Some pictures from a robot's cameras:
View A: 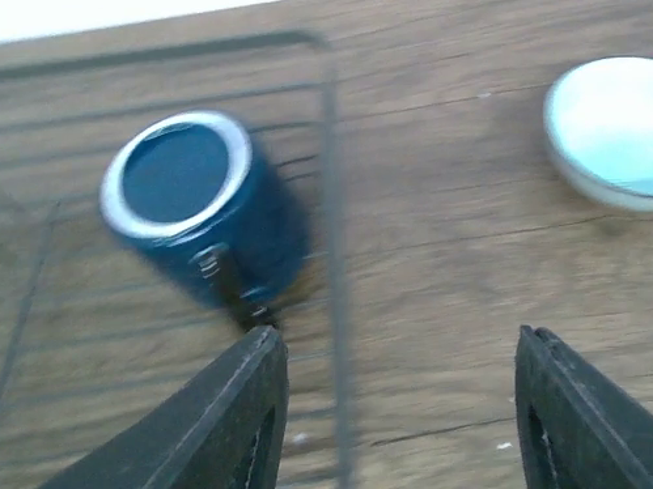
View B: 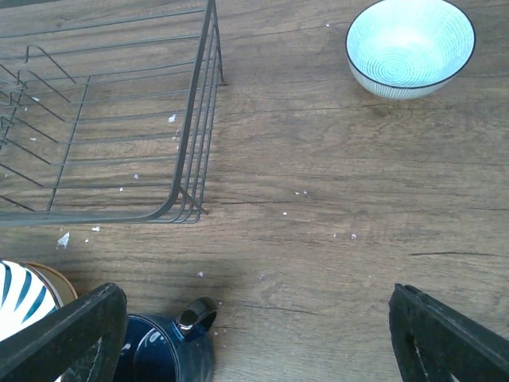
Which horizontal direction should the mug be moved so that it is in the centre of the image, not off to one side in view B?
Right.

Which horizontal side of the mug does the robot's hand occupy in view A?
Right.

